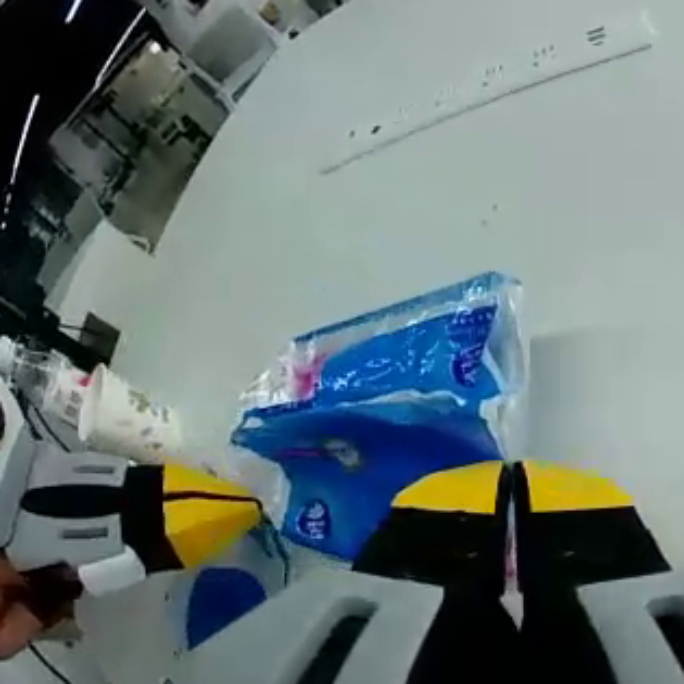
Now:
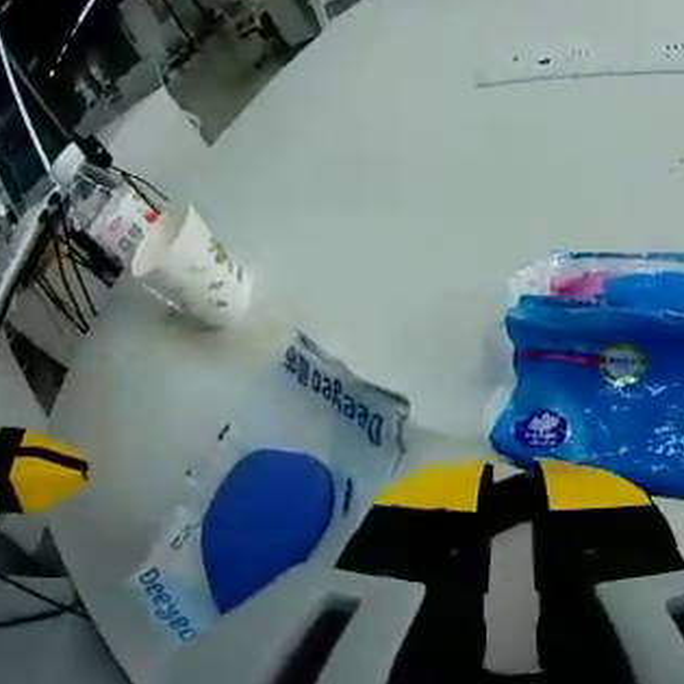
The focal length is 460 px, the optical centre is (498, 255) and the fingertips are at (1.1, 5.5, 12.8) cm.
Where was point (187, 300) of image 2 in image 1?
[129, 450]
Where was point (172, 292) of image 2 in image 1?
[114, 446]
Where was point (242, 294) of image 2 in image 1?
[173, 431]
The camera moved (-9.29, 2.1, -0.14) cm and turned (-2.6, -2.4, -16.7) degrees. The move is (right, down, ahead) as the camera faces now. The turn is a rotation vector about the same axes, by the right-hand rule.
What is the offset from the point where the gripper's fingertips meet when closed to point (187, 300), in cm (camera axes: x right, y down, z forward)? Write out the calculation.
Match in image 1: (129, 450)
Lens distortion: too large to triangulate
Depth ~ 26.7 cm
Right of the camera ~ -21.8 cm
Down from the camera ~ 3.2 cm
From the fingertips = (right, down, depth) - fingertips = (-21.8, 3.2, 26.7) - (1.1, 5.5, 12.8) = (-22.9, -2.3, 13.9) cm
Between the fingers? no
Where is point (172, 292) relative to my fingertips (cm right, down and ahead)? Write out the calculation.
Match in image 1: (114, 446)
Lens distortion: too large to triangulate
Depth ~ 25.6 cm
Right of the camera ~ -22.3 cm
Down from the camera ~ 2.5 cm
From the fingertips = (right, down, depth) - fingertips = (-22.3, 2.5, 25.6) - (1.1, 5.5, 12.8) = (-23.4, -3.0, 12.8) cm
Between the fingers? no
